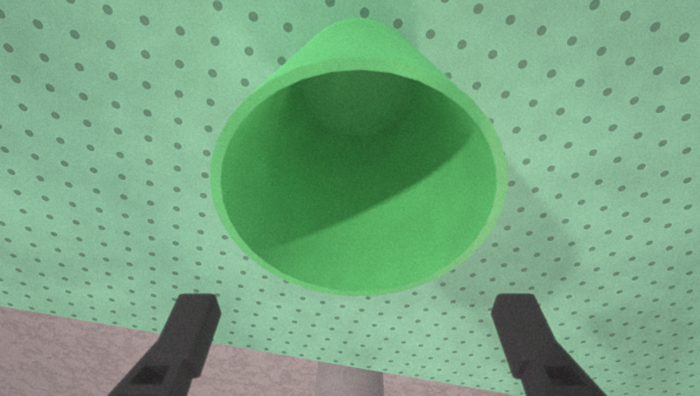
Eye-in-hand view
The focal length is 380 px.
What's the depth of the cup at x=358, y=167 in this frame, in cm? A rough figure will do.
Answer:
I'd estimate 19cm.
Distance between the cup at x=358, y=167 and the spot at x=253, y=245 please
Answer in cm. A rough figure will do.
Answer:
roughly 8cm
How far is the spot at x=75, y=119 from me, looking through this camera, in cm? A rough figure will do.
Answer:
It's roughly 21cm from the lens.
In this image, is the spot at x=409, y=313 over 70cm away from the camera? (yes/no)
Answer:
no
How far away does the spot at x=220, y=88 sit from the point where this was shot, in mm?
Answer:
About 198mm.
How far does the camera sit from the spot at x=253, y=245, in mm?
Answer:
The spot at x=253, y=245 sits about 131mm away.
